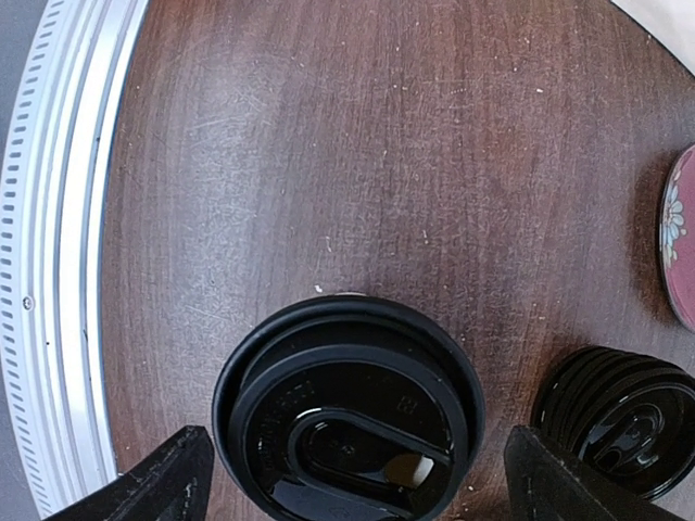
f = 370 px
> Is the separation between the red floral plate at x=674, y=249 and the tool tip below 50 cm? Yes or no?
yes
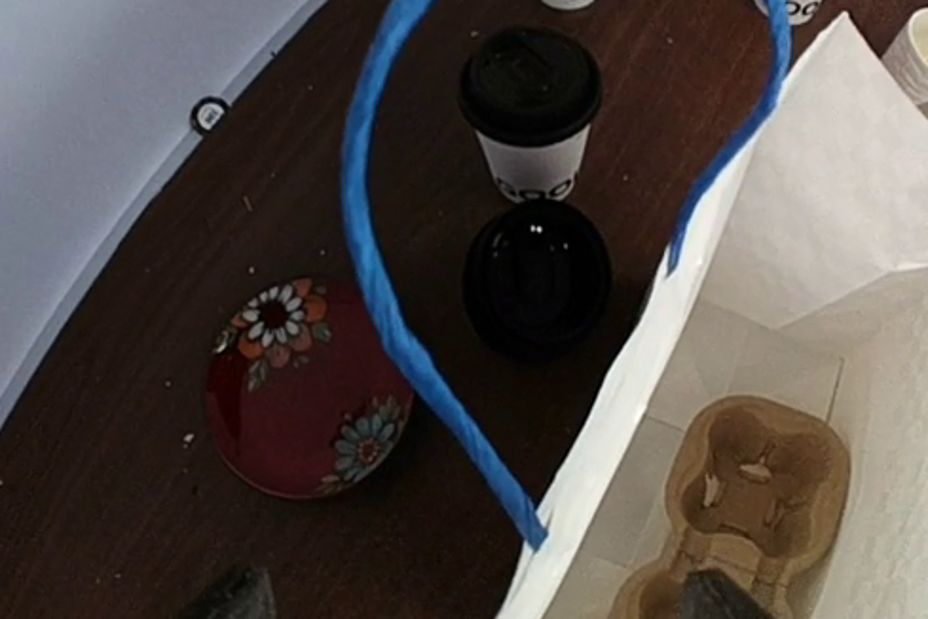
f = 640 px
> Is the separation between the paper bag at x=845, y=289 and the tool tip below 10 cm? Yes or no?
no
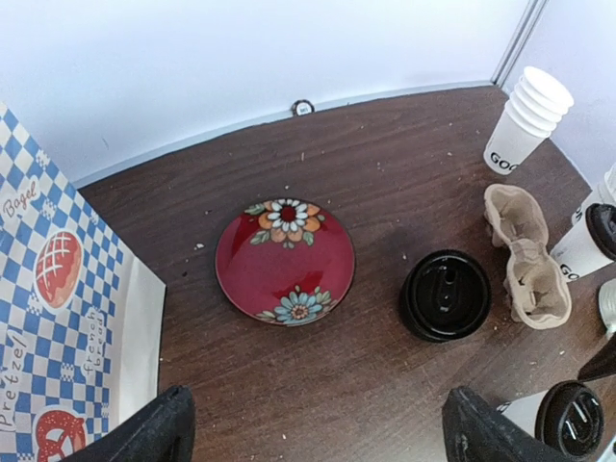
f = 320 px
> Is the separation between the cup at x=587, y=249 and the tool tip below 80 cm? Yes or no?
yes
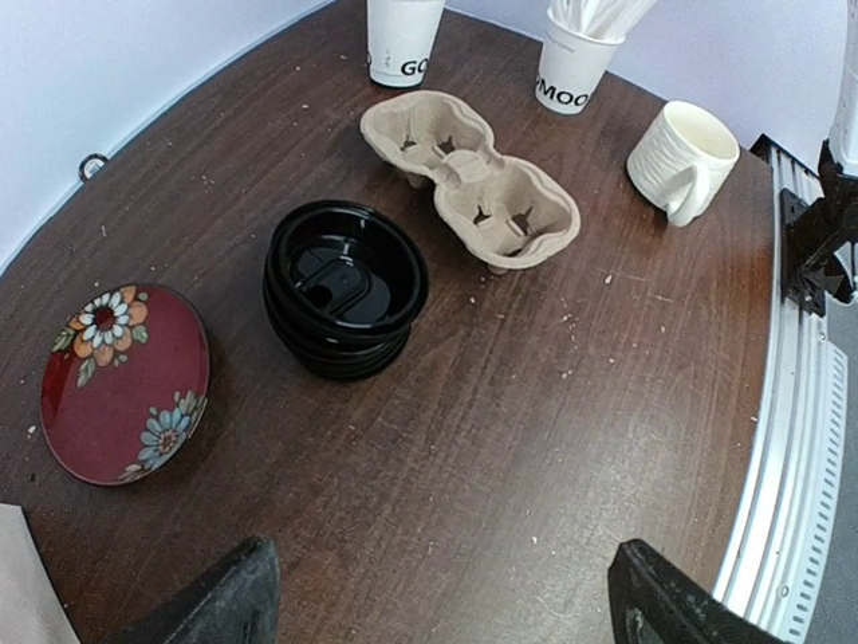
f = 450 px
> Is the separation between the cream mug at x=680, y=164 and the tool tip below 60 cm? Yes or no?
yes
